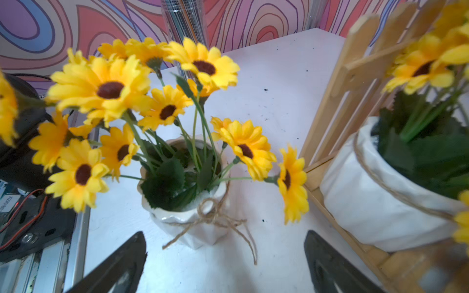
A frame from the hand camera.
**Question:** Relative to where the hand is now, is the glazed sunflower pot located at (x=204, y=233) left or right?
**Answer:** left

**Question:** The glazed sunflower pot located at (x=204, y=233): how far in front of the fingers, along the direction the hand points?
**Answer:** about 36 mm

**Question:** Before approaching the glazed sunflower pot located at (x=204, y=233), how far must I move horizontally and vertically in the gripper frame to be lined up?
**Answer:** left 21 mm / down 43 mm

